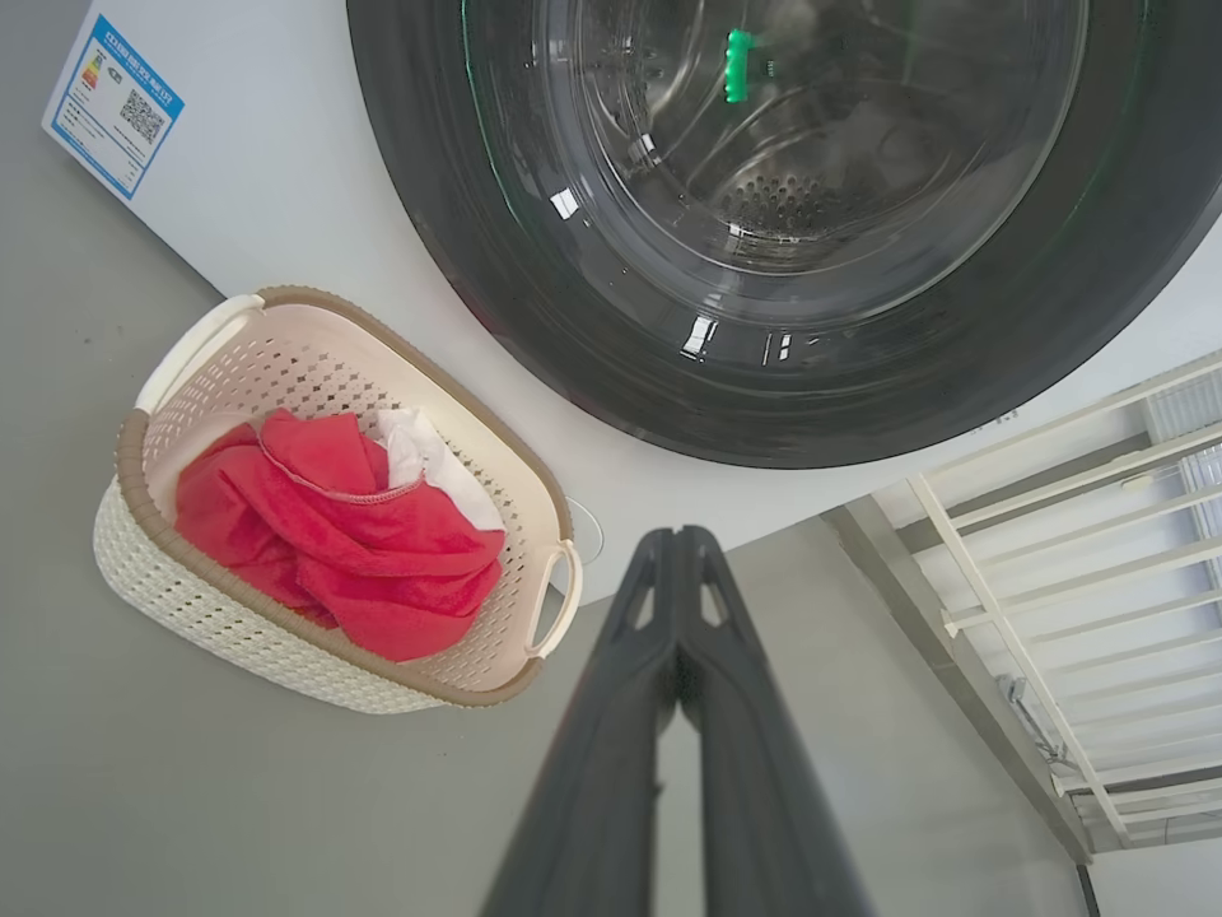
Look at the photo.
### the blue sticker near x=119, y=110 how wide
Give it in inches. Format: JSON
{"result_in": 3.1}

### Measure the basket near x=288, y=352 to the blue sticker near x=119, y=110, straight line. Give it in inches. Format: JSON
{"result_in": 8.2}

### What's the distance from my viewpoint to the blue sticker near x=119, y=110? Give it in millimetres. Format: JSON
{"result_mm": 423}

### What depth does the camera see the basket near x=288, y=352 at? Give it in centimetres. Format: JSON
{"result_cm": 46.9}

